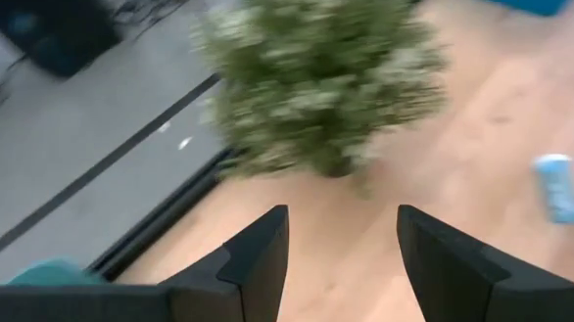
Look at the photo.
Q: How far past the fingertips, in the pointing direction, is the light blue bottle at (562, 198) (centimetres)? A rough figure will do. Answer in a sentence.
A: Counting only the direction the gripper points, the light blue bottle at (562, 198) is ahead of the jaw tips by 16 centimetres.
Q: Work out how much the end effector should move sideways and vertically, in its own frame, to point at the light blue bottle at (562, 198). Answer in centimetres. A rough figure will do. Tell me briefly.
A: Move 21 centimetres right and 7 centimetres down.
